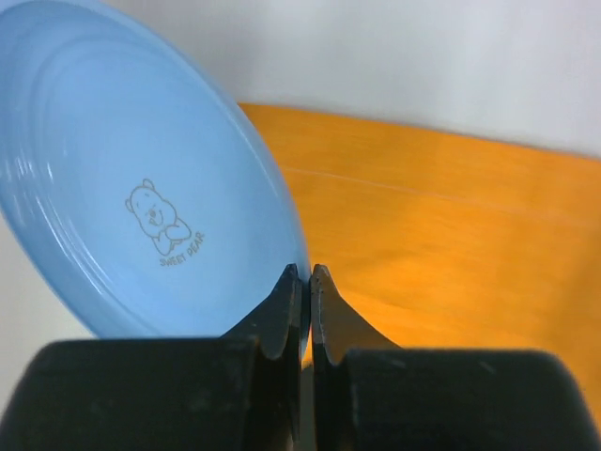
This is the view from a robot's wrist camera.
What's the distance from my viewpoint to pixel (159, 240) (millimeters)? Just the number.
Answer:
189
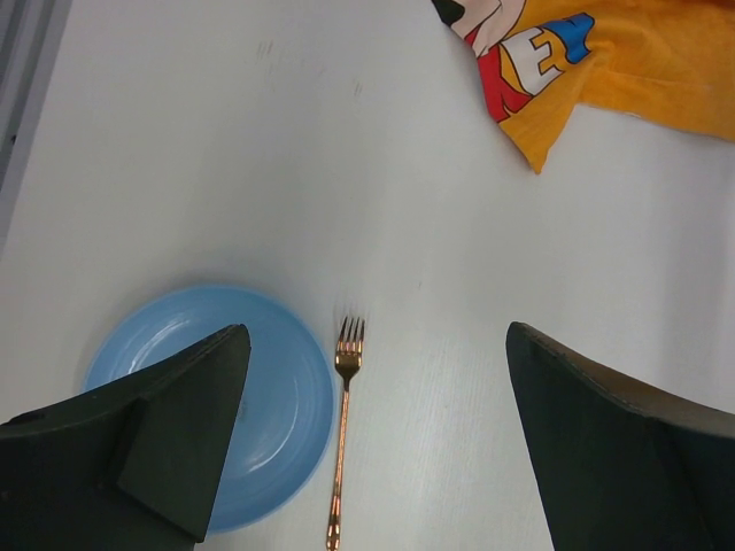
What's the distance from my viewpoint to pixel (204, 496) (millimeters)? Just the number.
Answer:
112
